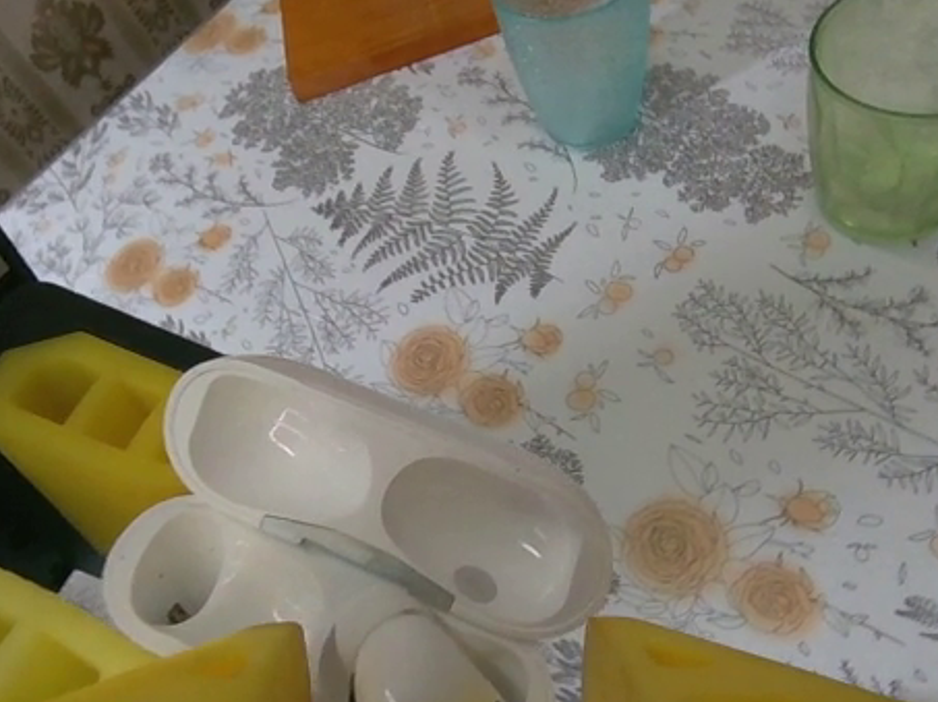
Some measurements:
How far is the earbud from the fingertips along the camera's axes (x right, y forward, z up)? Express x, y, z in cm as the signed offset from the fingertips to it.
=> -0.3, -0.2, -0.3
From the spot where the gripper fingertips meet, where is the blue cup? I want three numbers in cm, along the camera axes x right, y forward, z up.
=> 6.2, 27.4, 18.2
